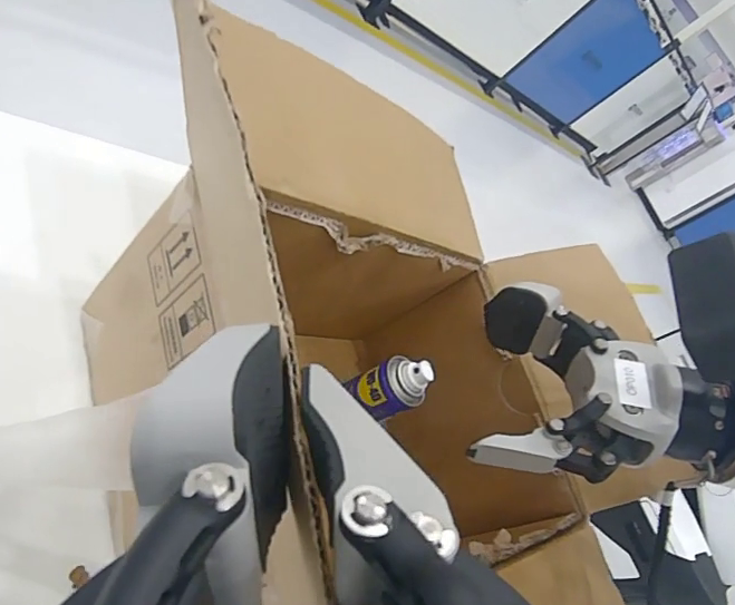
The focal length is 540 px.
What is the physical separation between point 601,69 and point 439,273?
4.60 metres

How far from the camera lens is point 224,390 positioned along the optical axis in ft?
0.32

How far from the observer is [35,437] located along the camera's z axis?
0.965 feet

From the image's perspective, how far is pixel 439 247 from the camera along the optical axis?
43.2 cm

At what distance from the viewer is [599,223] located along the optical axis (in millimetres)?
4661

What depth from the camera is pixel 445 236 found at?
439 mm

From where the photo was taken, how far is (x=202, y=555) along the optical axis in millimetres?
77

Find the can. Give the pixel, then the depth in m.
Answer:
(396, 383), 0.419 m

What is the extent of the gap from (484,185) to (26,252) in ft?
9.82

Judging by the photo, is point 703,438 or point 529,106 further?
point 529,106

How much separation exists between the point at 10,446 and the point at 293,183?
232 mm

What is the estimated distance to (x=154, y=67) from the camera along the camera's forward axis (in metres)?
1.57

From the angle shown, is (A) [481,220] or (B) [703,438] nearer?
(B) [703,438]

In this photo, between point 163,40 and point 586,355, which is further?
point 163,40

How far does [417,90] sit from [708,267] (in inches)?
121.12

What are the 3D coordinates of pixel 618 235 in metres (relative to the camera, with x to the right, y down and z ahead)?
(2.105, -0.548, 4.883)

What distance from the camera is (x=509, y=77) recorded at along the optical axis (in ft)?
13.36

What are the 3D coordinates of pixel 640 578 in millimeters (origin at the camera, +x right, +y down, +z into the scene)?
(980, 989, 1900)
